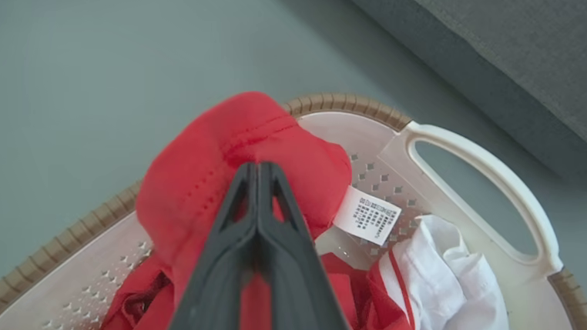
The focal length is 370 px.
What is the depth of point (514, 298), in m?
0.215
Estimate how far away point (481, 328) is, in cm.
21.1
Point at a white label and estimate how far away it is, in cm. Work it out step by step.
Position in the image: (369, 215)
Endpoints: (358, 237), (376, 197)
Apparent span = sqrt((376 - 358)^2 + (237 - 197)^2) = 44 px
Real span: about 2.4 cm
Depth = focal length * real span / apparent span = 370 * 2.4 / 44 = 20.2 cm
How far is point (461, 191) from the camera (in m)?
0.375
